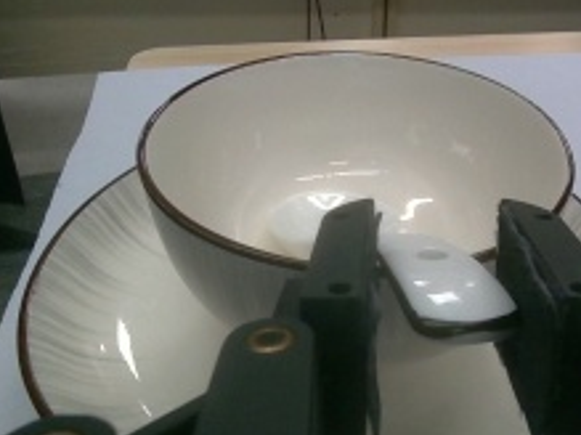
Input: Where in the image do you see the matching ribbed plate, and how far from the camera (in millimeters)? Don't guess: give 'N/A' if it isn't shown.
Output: [104, 332], 184 mm
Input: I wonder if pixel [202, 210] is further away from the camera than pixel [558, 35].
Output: no
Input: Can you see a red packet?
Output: no
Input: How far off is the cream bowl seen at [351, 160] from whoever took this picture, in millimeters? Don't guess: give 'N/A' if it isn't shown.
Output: 203
